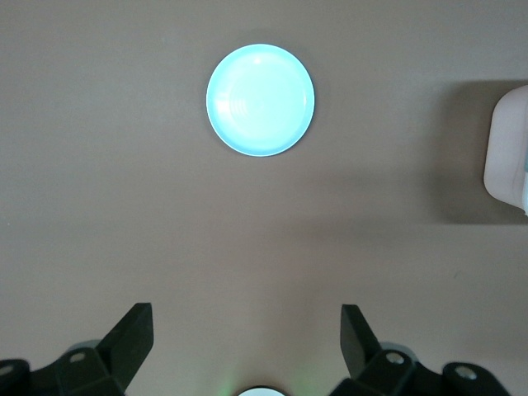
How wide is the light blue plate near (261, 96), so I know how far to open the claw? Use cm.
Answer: 18.4 centimeters
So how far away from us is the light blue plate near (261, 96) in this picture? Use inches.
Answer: 21.9 inches
